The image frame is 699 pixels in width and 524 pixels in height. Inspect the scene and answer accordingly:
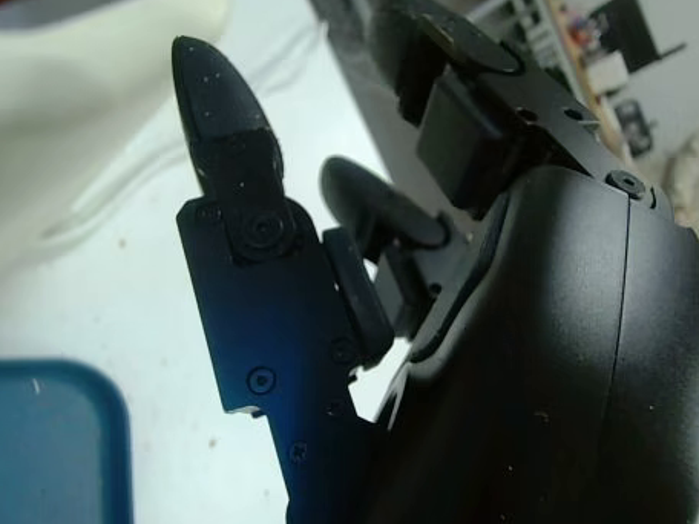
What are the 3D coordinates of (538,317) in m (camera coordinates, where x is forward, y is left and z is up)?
(0.066, -0.028, -0.008)

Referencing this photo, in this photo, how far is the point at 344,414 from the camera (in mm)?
73

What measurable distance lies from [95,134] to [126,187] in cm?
17.3

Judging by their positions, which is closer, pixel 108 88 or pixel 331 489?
pixel 331 489

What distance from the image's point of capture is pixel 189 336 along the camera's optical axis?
0.966ft

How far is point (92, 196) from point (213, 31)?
16.3 centimetres

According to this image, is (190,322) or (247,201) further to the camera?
(190,322)

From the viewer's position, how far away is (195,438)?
0.897 feet

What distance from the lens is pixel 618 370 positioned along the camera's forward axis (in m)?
0.064

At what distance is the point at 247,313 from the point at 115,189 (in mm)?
250

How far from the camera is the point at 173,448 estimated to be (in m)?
0.263

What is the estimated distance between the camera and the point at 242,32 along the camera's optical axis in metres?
0.442

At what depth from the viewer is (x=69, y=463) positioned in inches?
8.64

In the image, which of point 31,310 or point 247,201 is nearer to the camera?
point 247,201

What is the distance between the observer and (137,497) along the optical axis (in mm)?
239

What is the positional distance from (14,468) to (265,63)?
0.374 meters

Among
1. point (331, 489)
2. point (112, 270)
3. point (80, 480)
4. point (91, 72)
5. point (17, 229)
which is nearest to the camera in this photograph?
point (331, 489)

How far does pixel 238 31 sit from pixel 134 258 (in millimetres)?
258

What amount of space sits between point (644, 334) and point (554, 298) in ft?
0.050

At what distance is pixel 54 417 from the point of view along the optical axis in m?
0.223

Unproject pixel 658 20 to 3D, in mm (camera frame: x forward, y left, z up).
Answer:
(3333, -2338, 1834)

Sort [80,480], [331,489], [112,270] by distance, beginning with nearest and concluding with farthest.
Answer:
[331,489], [80,480], [112,270]

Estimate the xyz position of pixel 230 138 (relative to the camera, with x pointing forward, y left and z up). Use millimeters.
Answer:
(88, 22, 23)
